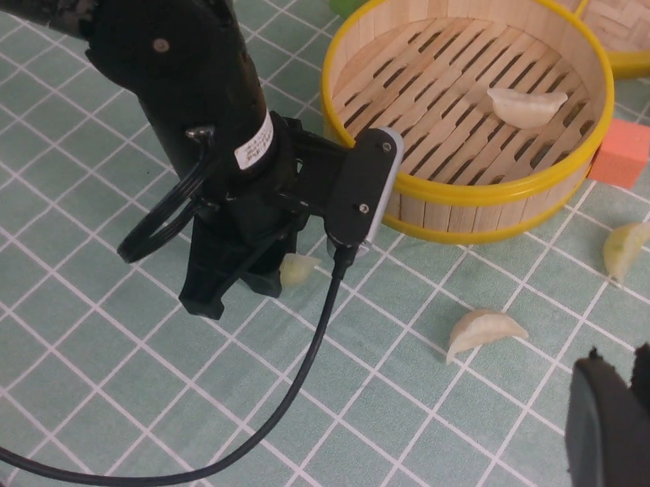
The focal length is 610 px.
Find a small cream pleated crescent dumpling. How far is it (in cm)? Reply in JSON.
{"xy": [523, 109], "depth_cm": 48.0}
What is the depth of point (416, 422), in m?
0.406
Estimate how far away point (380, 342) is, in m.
0.434
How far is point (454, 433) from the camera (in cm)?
40.2
